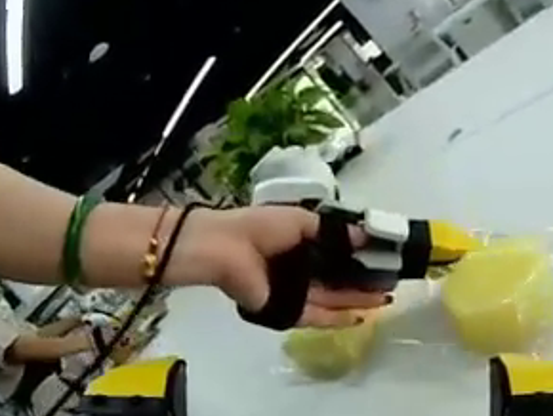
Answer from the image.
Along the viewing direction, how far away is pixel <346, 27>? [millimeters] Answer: 5355mm
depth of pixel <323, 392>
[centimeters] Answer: 34.2cm
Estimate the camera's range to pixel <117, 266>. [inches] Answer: 10.3in
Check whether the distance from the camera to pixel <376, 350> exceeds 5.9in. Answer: yes
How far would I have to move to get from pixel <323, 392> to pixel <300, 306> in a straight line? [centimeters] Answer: 11.6cm
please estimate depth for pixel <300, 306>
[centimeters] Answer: 28.6cm
